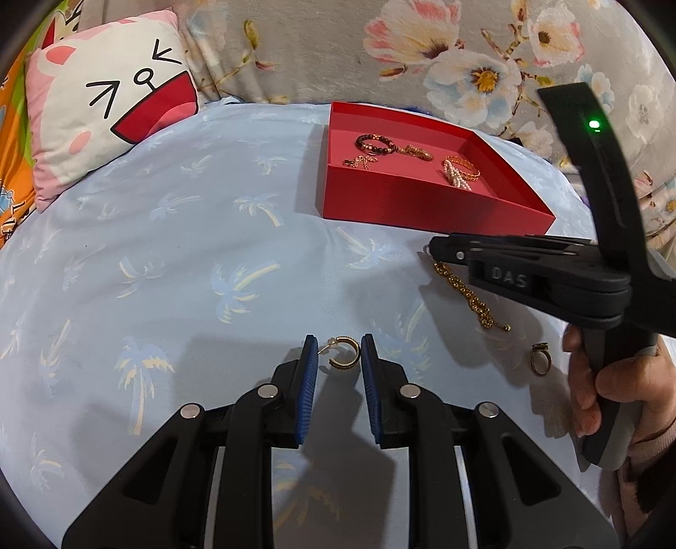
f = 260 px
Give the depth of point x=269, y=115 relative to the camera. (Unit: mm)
369 millimetres

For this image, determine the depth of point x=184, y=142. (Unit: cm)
30.5 centimetres

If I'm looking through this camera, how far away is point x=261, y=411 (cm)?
6.5 centimetres

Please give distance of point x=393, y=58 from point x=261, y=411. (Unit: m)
0.565 metres

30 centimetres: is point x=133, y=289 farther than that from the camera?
nope

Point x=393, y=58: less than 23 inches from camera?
yep

